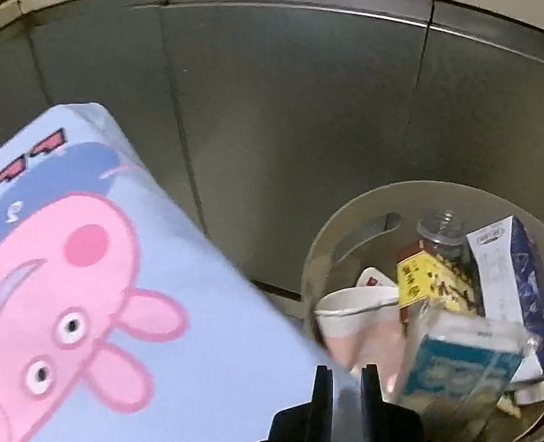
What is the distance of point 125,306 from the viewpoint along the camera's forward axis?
0.615 feet

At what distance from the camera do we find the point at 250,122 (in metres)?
0.578

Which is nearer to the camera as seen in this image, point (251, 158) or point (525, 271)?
point (525, 271)

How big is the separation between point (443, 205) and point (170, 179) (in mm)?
584

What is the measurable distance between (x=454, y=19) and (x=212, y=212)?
1.859 feet

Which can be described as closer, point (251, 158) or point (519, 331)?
point (519, 331)

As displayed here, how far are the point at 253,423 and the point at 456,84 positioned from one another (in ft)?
1.379

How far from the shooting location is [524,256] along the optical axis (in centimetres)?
22.3

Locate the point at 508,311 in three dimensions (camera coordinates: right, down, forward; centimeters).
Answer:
(15.4, 5.6, 21.3)

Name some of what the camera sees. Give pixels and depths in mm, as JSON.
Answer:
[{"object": "white paper cup", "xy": [349, 309], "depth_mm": 236}, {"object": "yellow box", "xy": [428, 279], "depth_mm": 230}, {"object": "light-blue cartoon-pig box", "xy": [55, 300], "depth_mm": 194}, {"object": "light-blue carton", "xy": [458, 363], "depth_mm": 177}]

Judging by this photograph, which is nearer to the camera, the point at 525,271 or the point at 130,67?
the point at 525,271

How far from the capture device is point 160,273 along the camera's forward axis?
0.198 meters

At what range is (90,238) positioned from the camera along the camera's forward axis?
21.9cm

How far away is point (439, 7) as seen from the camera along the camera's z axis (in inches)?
13.86

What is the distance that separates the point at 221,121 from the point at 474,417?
21.19 inches

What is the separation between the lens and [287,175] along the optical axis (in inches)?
24.52

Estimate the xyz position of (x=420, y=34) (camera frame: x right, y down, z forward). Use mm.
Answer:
(157, -221, 382)

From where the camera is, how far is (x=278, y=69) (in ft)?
1.631
